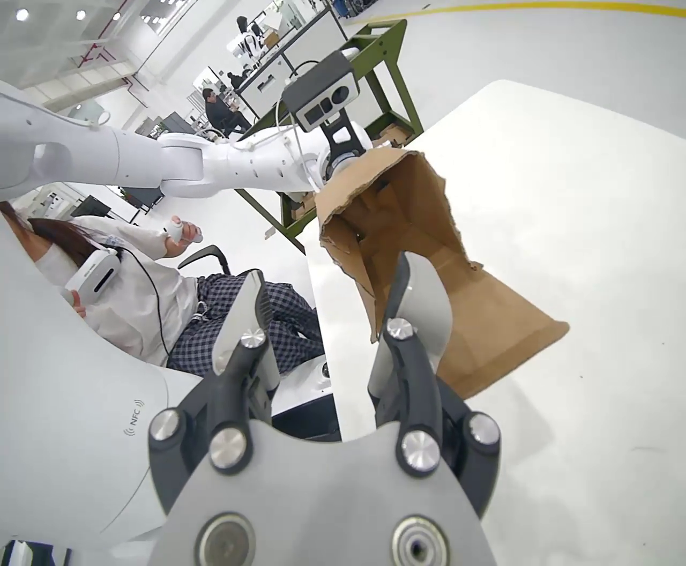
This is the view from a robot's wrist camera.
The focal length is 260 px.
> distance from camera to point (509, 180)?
0.41 meters.
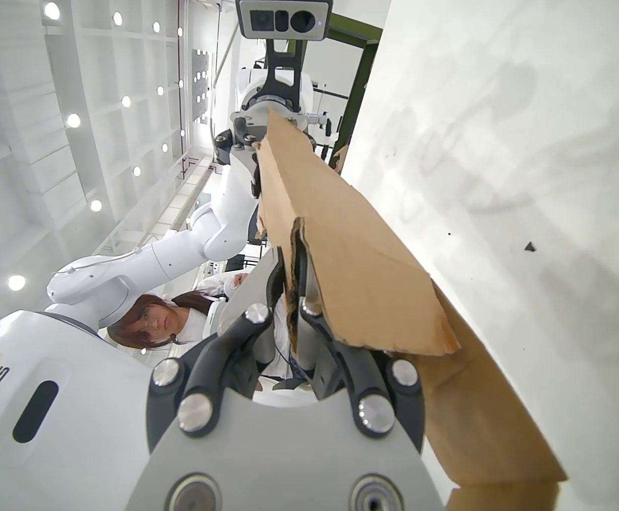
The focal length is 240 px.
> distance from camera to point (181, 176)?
6.43 meters.
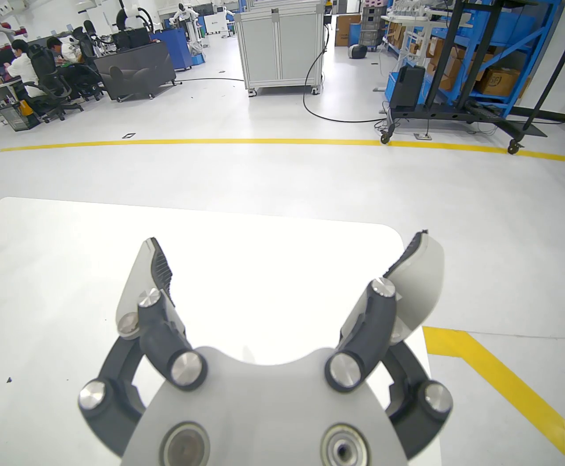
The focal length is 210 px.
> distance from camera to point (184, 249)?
0.36 meters.
